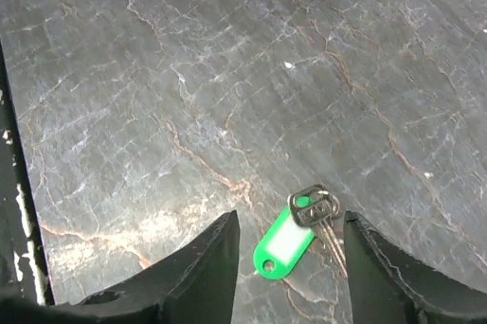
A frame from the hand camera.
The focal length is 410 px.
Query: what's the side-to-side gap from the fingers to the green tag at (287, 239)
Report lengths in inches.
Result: left 0.1
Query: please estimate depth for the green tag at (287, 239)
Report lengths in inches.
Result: 8.6
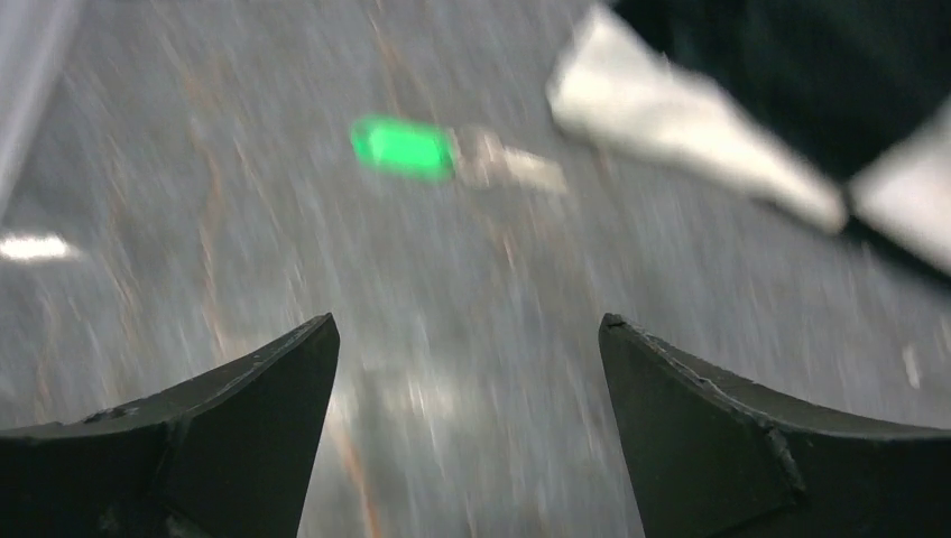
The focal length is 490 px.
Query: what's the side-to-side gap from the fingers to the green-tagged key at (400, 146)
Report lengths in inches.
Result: left 1.3
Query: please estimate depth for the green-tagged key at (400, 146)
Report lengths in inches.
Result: 8.9
